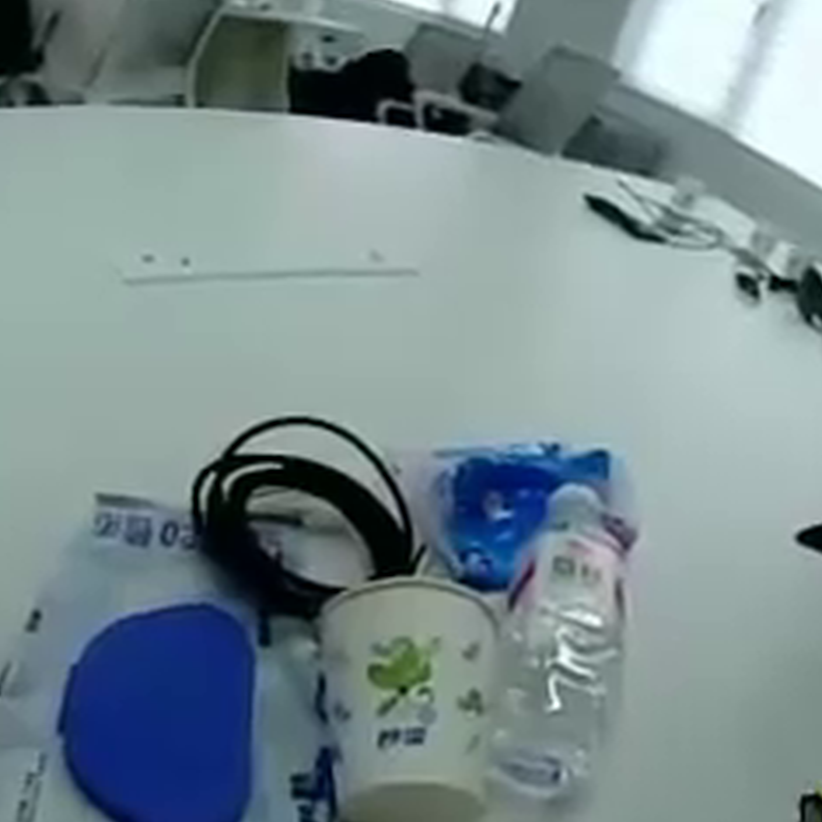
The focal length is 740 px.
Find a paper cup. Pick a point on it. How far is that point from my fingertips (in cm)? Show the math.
Where the fingertips would meet: at (343, 783), depth ≈ 12.4 cm
Paper cup: at (404, 638), depth ≈ 26.5 cm
Forward = object depth − fingertip depth = 26.5 − 12.4 = 14.1 cm
Right of the fingertips ≈ 1.9 cm
Down from the fingertips ≈ 0.0 cm
Straight-line distance = √(forward² + right² + down²) = √(14.1² + 1.9² + 0.0²) = 14.2 cm
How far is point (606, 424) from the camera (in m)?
0.56
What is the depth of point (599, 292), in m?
0.81
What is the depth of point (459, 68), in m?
2.65
